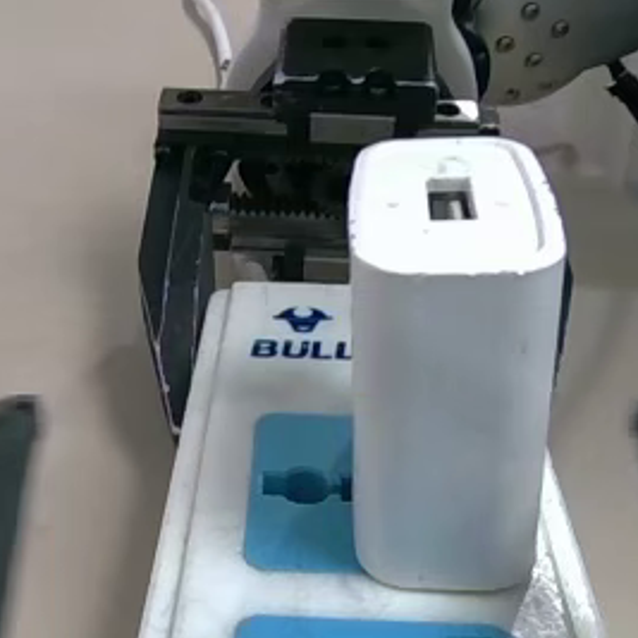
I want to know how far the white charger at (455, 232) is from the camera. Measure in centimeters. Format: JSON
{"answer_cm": 10.2}
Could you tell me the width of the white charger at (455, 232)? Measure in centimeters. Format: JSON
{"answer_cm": 2.1}
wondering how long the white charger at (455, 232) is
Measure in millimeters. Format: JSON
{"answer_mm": 56}
